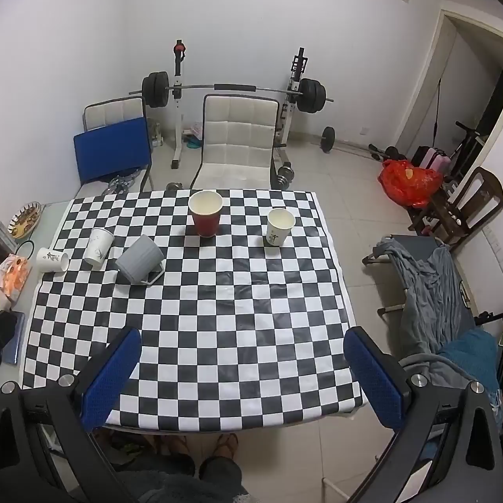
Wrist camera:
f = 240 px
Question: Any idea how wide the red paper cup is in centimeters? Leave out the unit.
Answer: 7.4

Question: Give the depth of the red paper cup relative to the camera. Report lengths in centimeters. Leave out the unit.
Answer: 61.1

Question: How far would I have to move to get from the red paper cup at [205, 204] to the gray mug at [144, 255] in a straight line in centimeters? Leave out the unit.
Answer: 20.2

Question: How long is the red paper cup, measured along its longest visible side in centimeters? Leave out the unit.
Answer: 13.0

